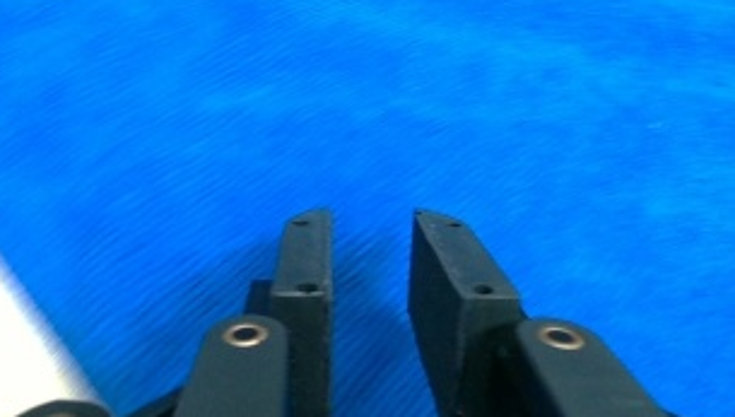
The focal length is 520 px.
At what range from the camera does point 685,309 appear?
150 millimetres

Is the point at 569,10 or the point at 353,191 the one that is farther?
the point at 569,10

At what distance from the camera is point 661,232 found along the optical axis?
160mm

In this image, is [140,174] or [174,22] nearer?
[140,174]

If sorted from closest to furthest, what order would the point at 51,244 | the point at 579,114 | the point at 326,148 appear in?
the point at 51,244 → the point at 326,148 → the point at 579,114

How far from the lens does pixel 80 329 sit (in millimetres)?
112

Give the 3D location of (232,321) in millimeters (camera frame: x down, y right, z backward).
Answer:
(16, -19, -71)

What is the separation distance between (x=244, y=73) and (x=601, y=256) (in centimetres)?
11.7

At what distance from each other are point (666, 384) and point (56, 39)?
19.4 centimetres

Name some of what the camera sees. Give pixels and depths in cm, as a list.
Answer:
- cloth [413,90]: 16.8 cm

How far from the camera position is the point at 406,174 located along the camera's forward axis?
0.504ft

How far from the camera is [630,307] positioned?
14.7cm

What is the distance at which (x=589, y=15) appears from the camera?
199 mm

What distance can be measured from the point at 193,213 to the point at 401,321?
6.1cm

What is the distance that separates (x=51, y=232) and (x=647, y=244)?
0.16m

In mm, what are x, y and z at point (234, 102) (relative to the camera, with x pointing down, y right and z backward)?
(-32, -40, -154)

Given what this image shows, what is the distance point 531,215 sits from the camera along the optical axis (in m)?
0.16

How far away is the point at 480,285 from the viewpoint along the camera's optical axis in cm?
7.9
